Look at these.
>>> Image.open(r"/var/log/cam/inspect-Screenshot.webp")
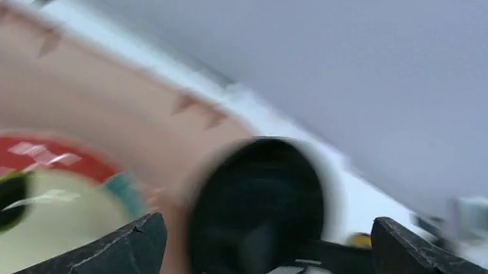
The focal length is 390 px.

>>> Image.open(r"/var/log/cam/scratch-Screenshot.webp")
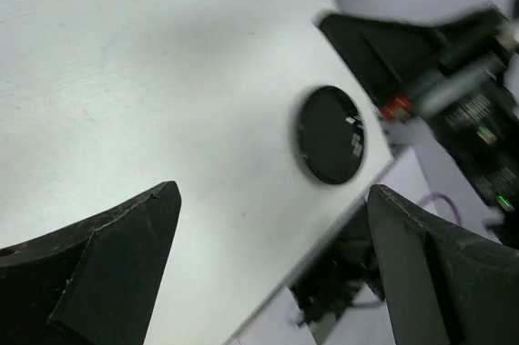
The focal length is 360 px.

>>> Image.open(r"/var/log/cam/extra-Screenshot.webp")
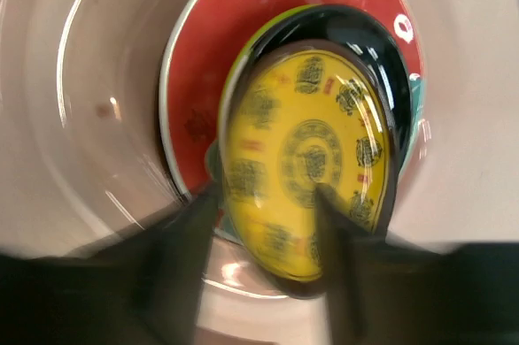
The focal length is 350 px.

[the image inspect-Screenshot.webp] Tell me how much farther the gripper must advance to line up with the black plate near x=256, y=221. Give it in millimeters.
Around 98 mm to go.
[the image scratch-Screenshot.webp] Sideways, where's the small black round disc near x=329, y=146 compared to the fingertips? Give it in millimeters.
For the small black round disc near x=329, y=146: 72 mm right.
